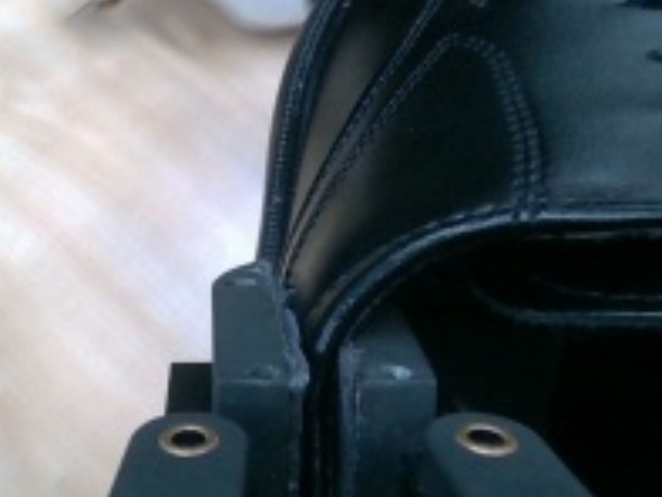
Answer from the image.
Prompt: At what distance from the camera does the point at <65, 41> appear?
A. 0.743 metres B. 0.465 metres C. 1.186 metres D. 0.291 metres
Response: B

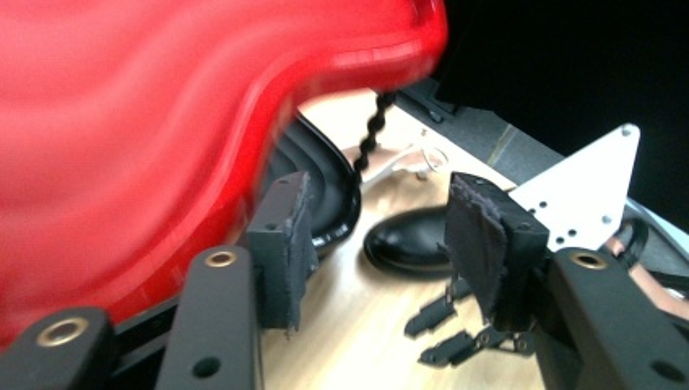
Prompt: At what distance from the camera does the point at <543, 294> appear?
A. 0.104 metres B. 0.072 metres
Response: B

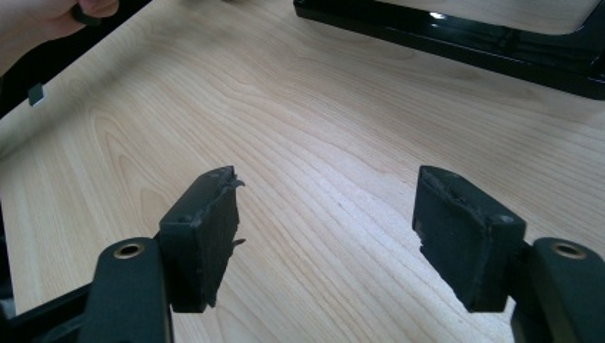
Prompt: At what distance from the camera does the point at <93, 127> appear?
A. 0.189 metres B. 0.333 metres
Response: B

